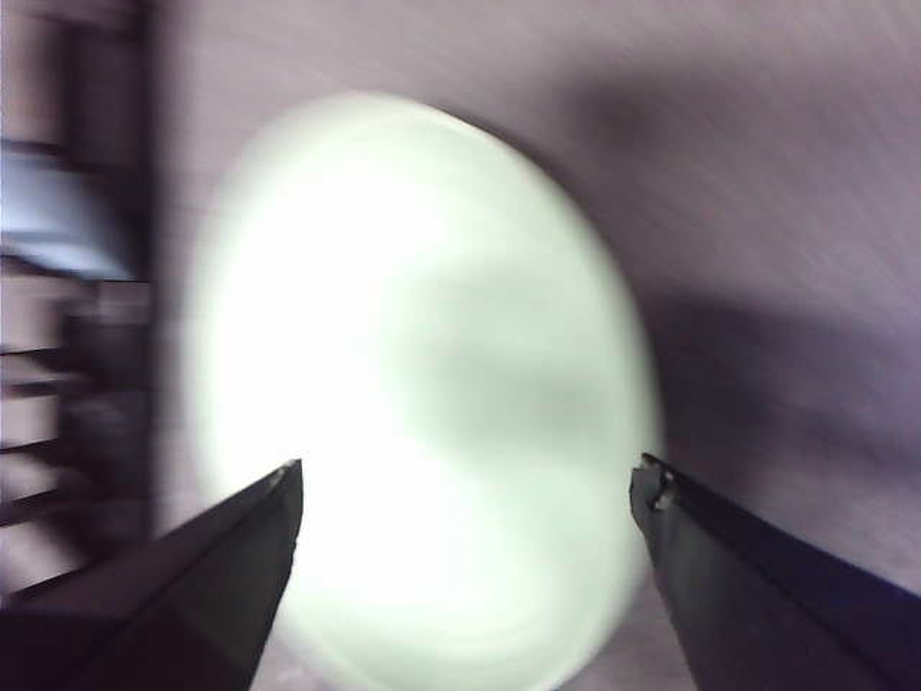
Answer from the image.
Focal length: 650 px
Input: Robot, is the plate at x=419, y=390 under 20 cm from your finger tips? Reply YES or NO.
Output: YES.
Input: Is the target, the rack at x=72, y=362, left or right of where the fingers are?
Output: left
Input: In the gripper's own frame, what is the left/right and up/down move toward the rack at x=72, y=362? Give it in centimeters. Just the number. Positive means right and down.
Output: (-22.7, 6.8)
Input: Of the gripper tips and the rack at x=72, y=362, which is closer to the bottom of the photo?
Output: The gripper tips.
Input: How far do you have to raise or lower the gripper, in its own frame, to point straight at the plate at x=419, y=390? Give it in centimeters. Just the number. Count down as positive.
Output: 2.6
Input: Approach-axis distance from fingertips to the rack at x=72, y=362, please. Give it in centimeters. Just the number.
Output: 23.3
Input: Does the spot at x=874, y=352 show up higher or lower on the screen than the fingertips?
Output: Higher.
